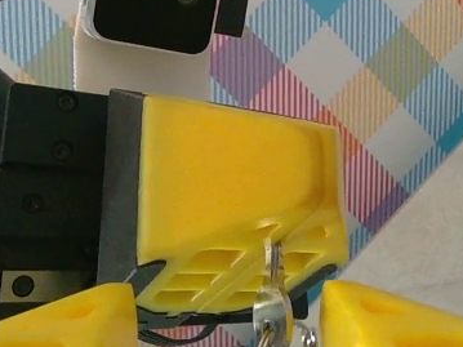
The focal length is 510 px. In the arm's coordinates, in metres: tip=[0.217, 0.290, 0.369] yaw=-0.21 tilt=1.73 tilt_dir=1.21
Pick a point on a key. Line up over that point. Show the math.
Key: pixel (271, 320)
Spot straight below the gripper: (226, 307)
Offset right in the image: about 0.003 m
Offset up in the image: about 0.004 m
Image right, in the arm's axes = (cos(yaw), sin(yaw)) = (cos(-0.21), sin(-0.21)) = (0.978, -0.208)
Image up, in the arm's axes = (-sin(yaw), cos(yaw)) = (0.208, 0.978)
Move = offset right * image right + offset up * image up = 0.003 * (0.978, -0.208) + 0.004 * (0.208, 0.978) = (0.004, 0.003) m
Target = tip + move = (0.217, 0.290) + (0.004, 0.003) = (0.221, 0.293) m
Distance to move = sqrt(0.004^2 + 0.003^2) = 0.005 m
Lined up already (within 0.02 m)? 0.005 < 0.02, so yes
